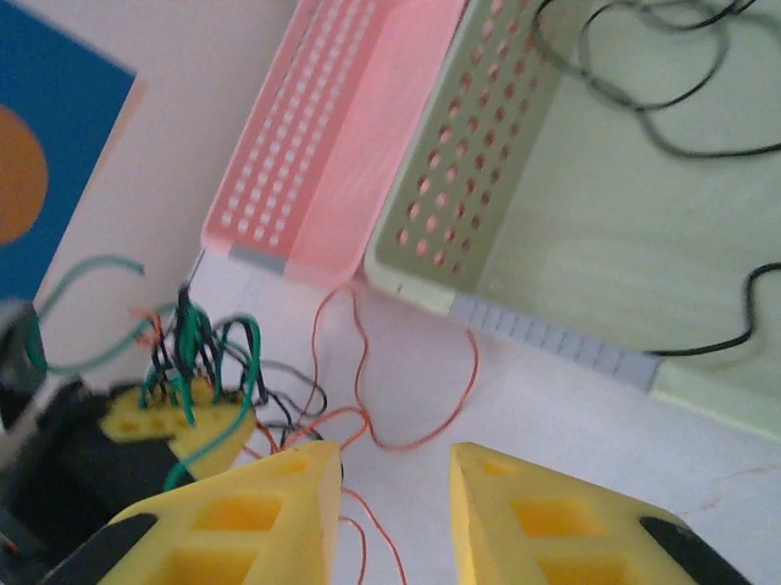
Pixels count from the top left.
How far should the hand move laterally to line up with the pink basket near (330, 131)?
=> 5.9 centimetres to the left
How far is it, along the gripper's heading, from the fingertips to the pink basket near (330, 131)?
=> approx. 39.4 centimetres
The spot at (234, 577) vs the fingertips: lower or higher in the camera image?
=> lower
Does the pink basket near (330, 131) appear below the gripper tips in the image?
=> no
